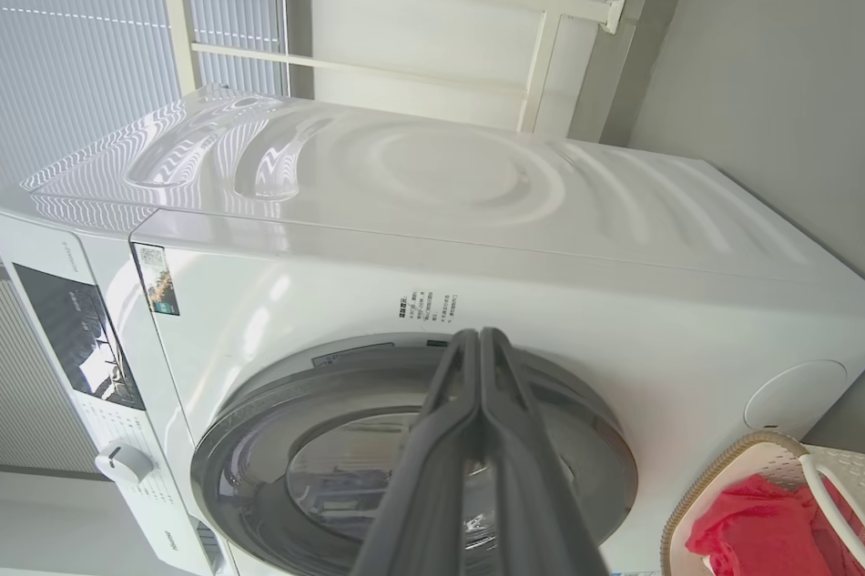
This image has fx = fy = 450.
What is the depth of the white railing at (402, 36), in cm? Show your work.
Physical span ≈ 94.6 cm
Edges: (172, 36), (555, 36)
Apparent span = 555 - 172 = 383 px
Distance = focal length × physical span / apparent span = 450 × 94.6 / 383 = 111.1 cm
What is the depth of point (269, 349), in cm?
41.8
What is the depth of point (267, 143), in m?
0.53
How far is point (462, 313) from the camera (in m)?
0.40
